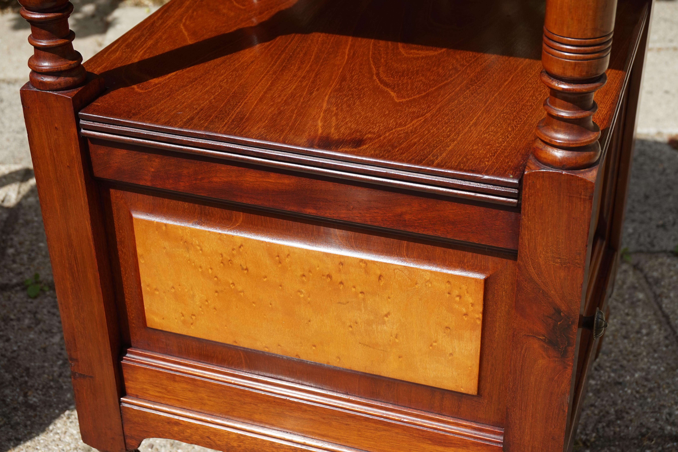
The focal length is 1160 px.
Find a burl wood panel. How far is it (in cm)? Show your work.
Position in the image: (312, 304)
Endpoints: (141, 266), (480, 339)
Span in the image = √((480 − 141)² + (339 − 266)²) = 347 px
Physical span ≈ 23.0 cm
Distance = focal length × physical span / span in the image = 1160 × 23.0 / 347 = 76.9 cm
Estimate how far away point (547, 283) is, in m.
0.694
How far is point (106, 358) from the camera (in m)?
0.838
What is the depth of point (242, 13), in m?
0.919
